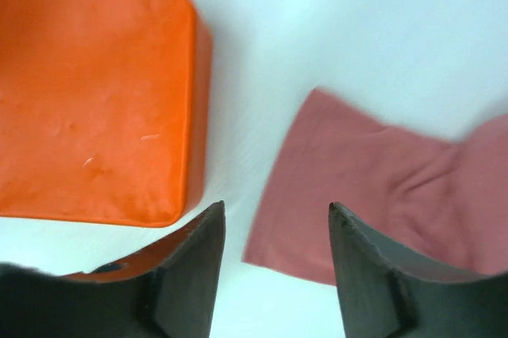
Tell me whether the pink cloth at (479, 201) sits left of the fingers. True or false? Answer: false
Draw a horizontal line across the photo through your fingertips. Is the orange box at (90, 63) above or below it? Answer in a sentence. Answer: In the photo, the orange box at (90, 63) is above the fingertips.
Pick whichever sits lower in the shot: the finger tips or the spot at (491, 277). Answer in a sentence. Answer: The spot at (491, 277) is lower in the shot.
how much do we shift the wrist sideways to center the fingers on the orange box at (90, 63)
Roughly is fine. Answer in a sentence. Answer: Measured sideways from the fingers, the position of the orange box is 14 centimeters to the left.
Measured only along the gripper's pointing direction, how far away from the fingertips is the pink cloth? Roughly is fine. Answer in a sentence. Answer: Along where the gripper points, the separation between its tips and the pink cloth is 6 centimeters.
